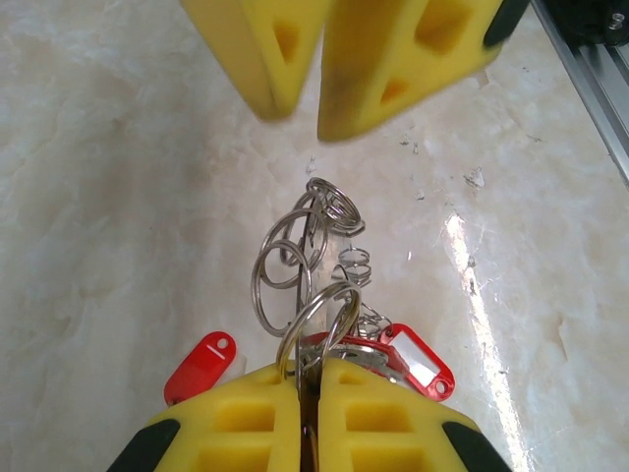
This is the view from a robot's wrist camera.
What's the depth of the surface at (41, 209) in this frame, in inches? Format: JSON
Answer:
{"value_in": 10.4}
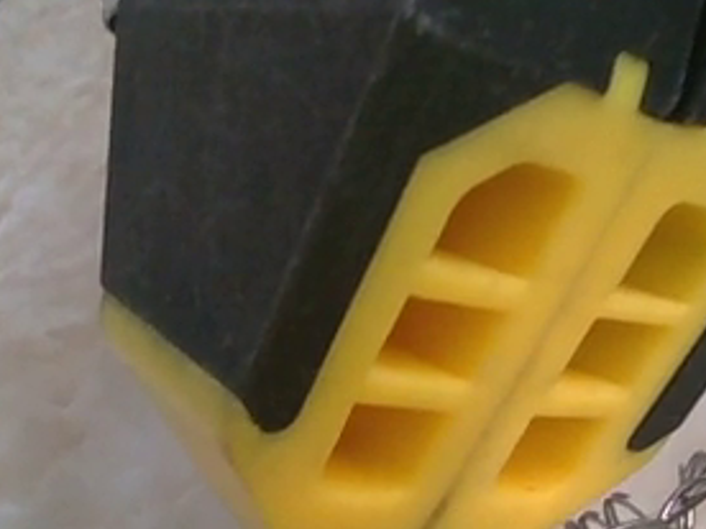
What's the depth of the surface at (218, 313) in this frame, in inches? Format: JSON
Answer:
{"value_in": 3.2}
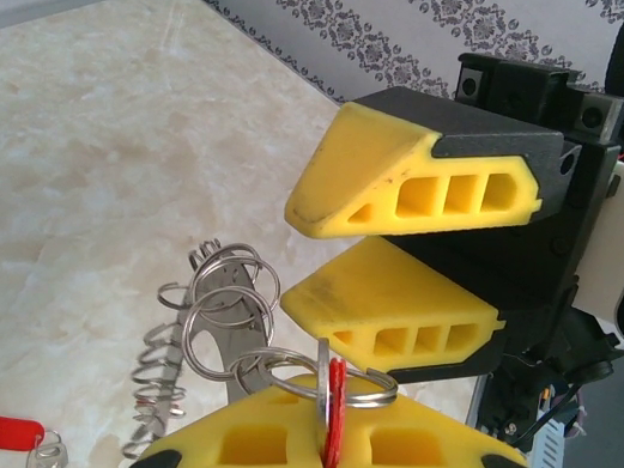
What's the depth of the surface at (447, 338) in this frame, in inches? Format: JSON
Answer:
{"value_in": 5.7}
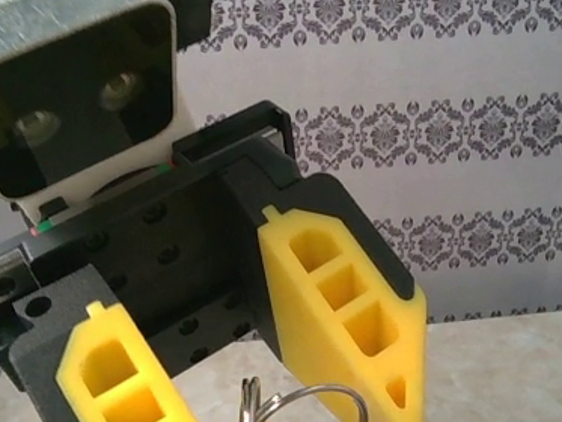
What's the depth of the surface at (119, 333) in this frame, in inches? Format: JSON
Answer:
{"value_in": 5.0}
